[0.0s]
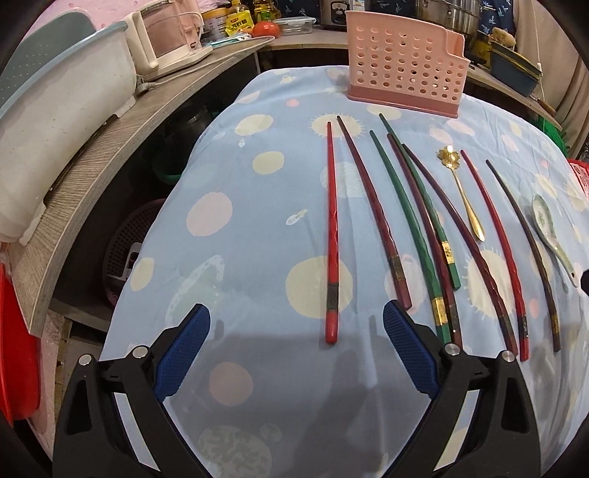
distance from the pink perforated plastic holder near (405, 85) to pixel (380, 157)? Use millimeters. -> approx. 155 millimetres
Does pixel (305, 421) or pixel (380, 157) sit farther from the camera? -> pixel (380, 157)
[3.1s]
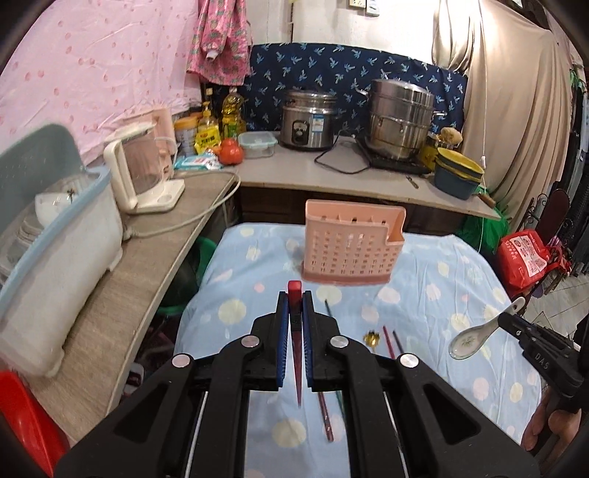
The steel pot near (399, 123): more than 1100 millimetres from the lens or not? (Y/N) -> N
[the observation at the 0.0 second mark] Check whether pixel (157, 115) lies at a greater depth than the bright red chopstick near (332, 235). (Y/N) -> Y
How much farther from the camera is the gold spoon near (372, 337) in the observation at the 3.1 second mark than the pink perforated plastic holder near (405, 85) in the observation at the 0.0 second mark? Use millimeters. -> 93 millimetres
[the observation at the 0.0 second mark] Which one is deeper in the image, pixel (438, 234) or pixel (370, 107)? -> pixel (370, 107)
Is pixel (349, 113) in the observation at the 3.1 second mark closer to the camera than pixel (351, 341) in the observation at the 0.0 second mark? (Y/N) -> N
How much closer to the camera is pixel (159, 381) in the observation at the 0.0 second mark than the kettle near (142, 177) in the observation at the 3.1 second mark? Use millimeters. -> 476 millimetres
